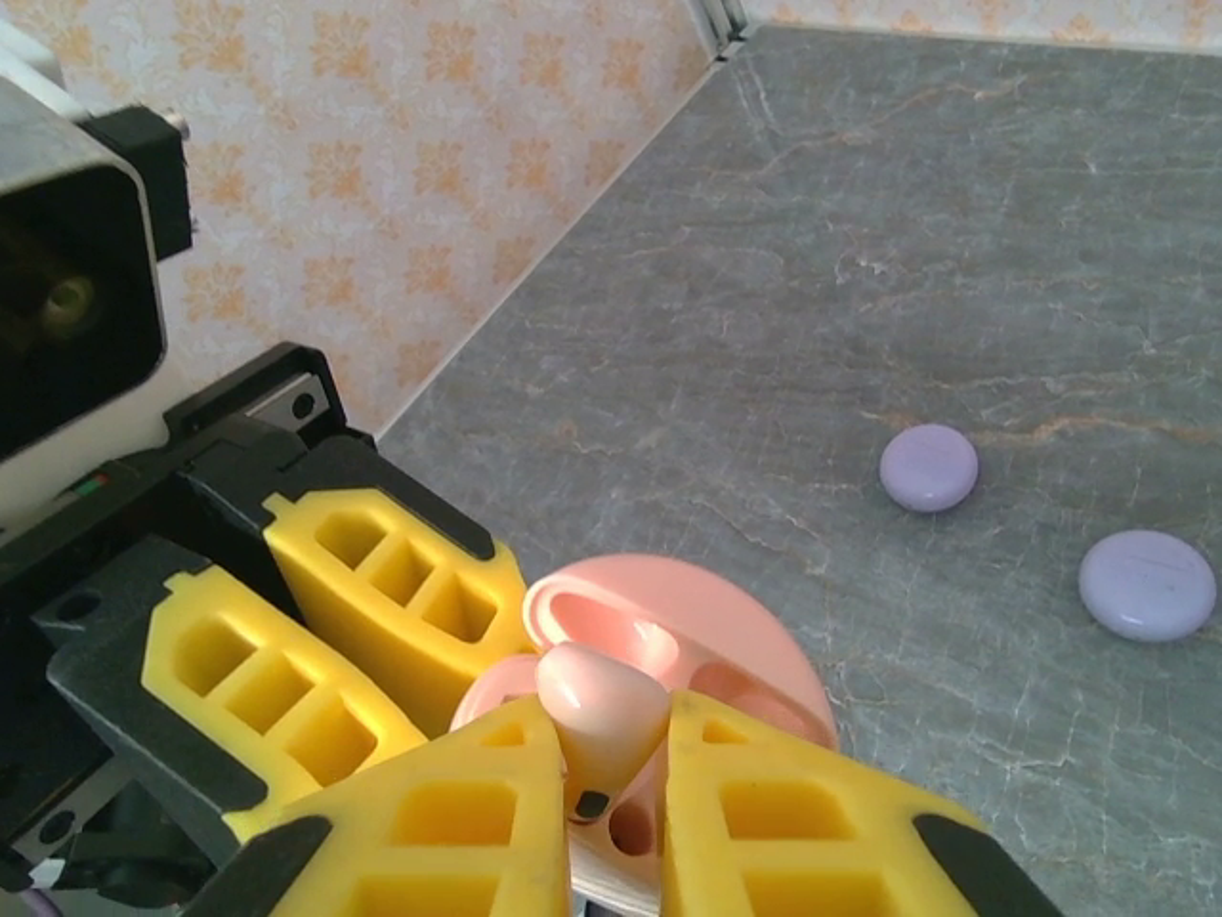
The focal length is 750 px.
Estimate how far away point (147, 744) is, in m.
0.098
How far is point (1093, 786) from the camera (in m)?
0.307
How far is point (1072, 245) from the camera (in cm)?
44.0
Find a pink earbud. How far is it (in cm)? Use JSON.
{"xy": [608, 711], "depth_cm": 8.0}
